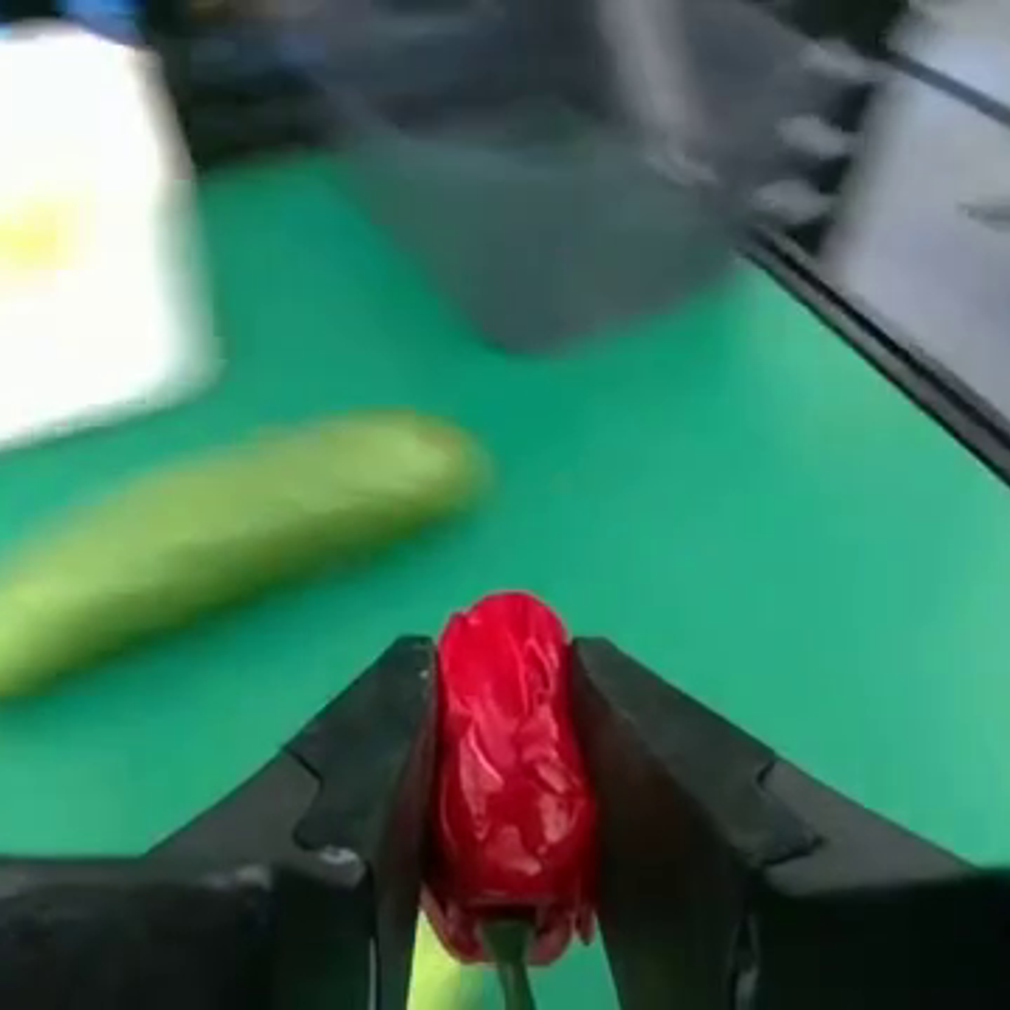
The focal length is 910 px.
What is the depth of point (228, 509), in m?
0.25
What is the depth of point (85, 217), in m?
0.28
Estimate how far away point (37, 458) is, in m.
0.31
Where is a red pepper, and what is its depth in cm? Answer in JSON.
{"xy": [512, 840], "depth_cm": 8.4}
